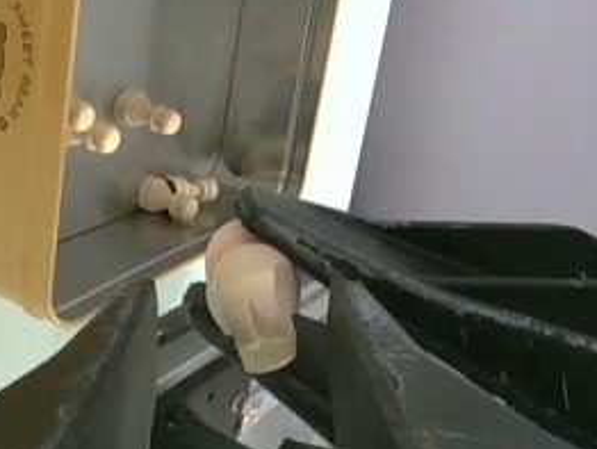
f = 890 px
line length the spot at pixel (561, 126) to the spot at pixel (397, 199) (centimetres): 14.5
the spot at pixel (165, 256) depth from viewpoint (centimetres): 37.0
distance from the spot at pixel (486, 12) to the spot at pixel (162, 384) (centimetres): 36.6
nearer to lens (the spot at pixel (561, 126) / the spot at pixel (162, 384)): spot at pixel (162, 384)
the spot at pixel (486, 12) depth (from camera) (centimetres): 66.1
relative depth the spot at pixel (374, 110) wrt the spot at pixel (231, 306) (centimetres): 57.7
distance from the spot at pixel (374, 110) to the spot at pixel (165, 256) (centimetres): 38.5
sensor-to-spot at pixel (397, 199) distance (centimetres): 73.7
